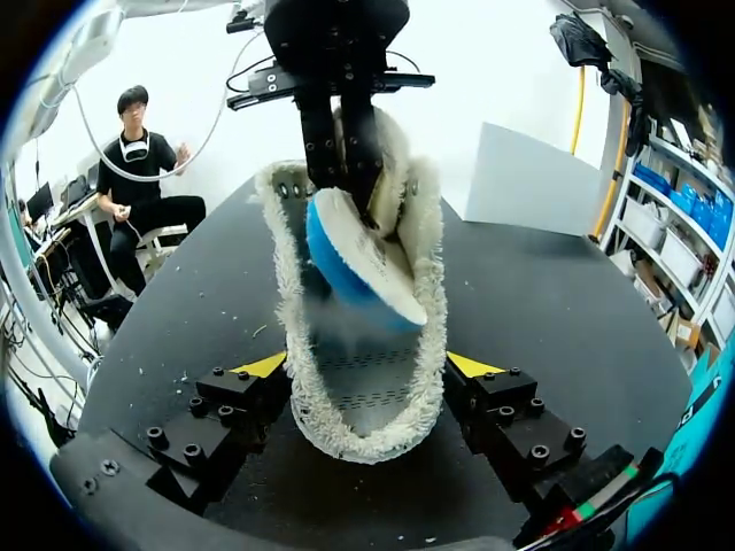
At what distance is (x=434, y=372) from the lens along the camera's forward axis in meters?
0.089

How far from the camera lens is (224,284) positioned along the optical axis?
7.17 inches

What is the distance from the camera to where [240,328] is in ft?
0.485

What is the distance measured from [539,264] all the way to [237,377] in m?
0.302

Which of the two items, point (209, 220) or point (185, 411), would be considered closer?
point (185, 411)

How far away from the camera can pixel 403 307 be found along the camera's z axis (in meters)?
0.092

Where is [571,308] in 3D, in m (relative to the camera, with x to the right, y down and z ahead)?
(0.202, 0.036, 0.180)

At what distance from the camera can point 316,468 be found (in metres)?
0.085

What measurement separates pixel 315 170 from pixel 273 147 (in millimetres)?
1424

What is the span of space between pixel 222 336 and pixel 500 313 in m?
0.209

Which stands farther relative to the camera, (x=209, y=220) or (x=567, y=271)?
(x=209, y=220)

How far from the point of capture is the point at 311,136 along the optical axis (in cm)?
12.8

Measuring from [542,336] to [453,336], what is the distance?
0.269ft

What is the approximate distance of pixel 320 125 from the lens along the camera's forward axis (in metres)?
0.126

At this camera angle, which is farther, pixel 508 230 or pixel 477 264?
pixel 508 230

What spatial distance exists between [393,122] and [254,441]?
0.174 meters

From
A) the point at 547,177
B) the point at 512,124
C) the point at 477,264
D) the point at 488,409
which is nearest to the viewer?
the point at 488,409

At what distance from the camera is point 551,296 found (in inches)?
7.57

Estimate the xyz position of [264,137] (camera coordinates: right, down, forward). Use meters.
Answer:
(-0.638, -0.820, 1.198)

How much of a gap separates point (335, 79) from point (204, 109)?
1550mm

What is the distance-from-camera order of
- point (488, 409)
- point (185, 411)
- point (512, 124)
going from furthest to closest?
point (512, 124) → point (185, 411) → point (488, 409)

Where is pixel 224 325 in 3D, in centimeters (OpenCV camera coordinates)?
(-10.4, 3.8, 14.8)

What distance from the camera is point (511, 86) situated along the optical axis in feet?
3.240
